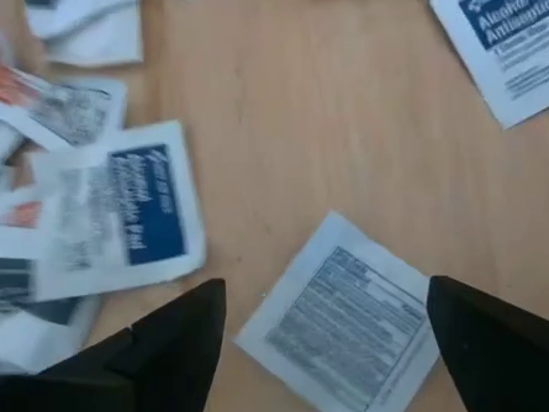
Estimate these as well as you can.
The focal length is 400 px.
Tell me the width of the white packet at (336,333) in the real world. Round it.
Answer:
5 cm
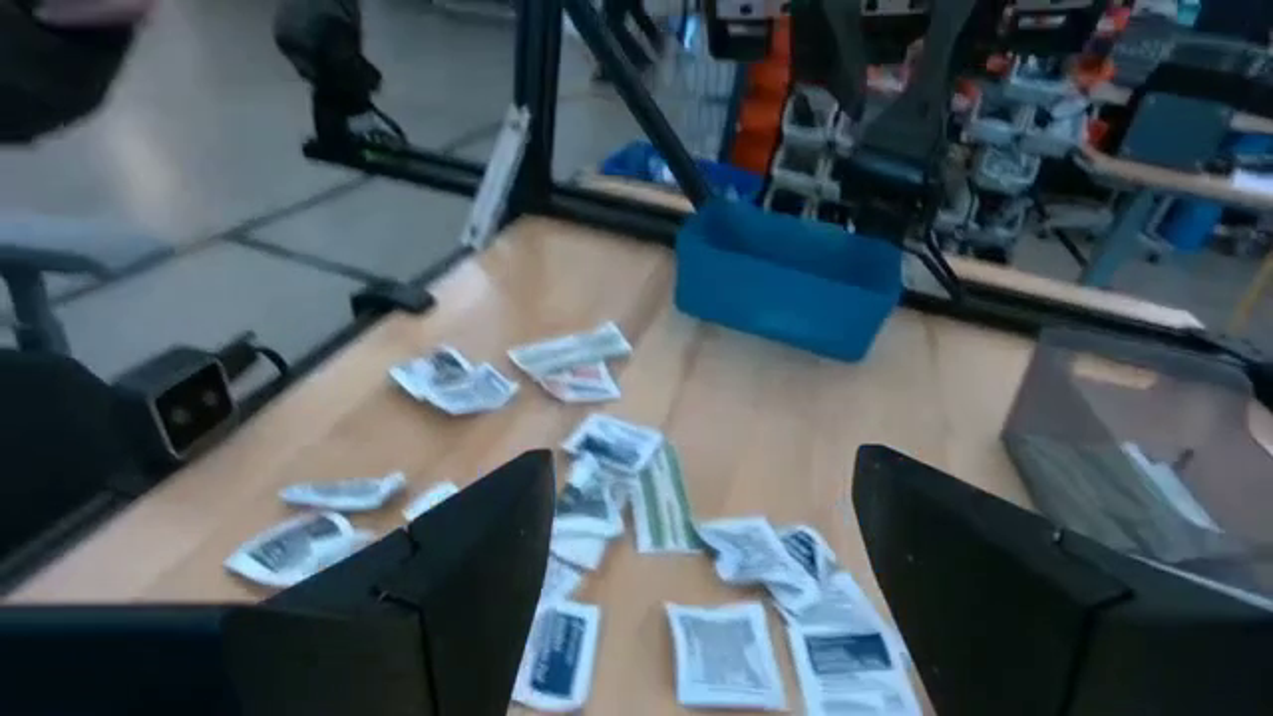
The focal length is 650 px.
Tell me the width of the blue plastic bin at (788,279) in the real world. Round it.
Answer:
17 cm
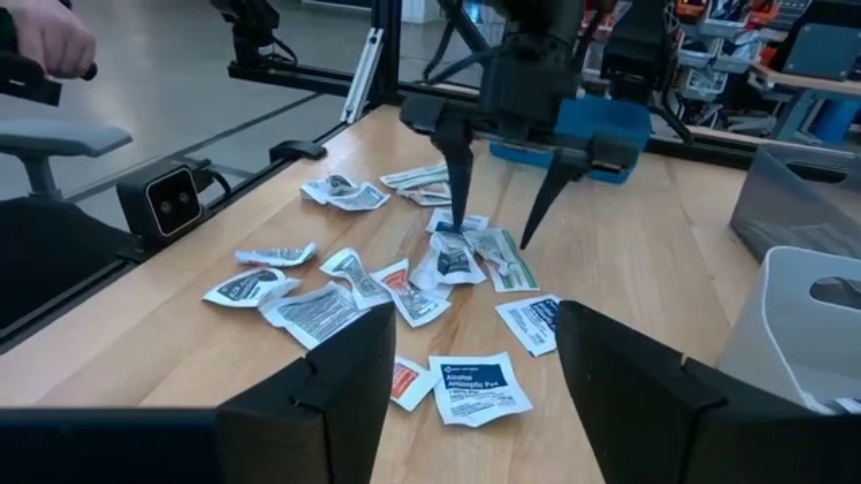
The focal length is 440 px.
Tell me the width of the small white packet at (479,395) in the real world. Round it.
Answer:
5 cm
